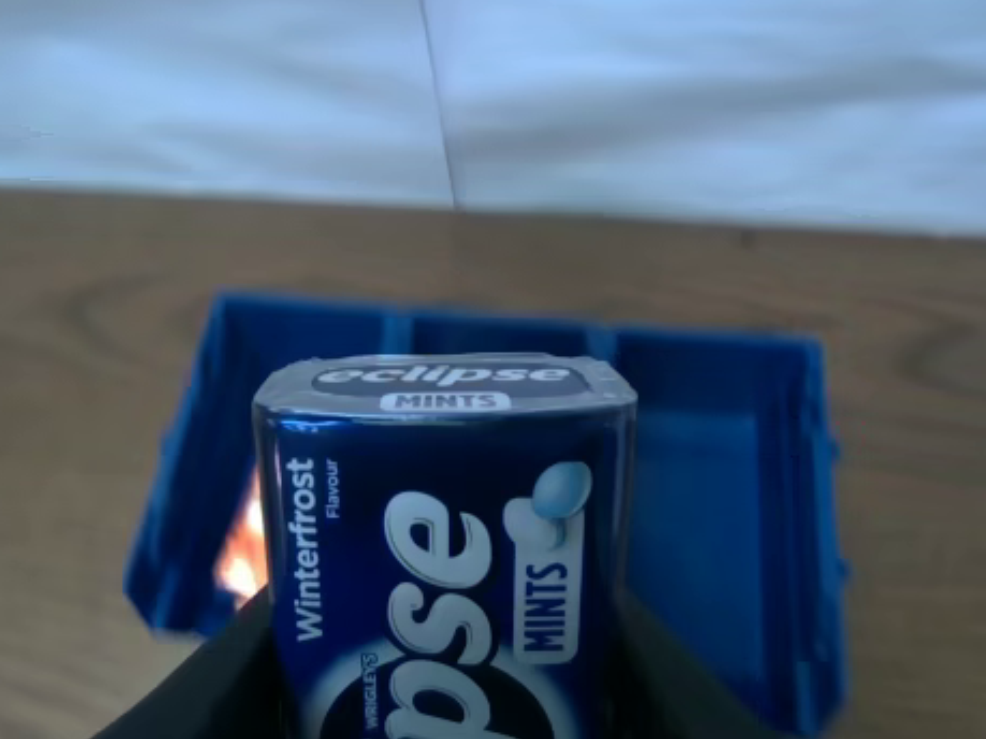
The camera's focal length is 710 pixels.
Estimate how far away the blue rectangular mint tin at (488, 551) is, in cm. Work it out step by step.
Physical size ≈ 3.6 cm
Edges: (271, 551), (621, 551)
Size in the image = 621 - 271 = 350 px
Depth = focal length · physical size / size in the image = 710 · 3.6 / 350 = 7.3 cm
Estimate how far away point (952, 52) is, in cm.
31.3
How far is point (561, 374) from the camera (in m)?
0.08
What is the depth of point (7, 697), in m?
0.36
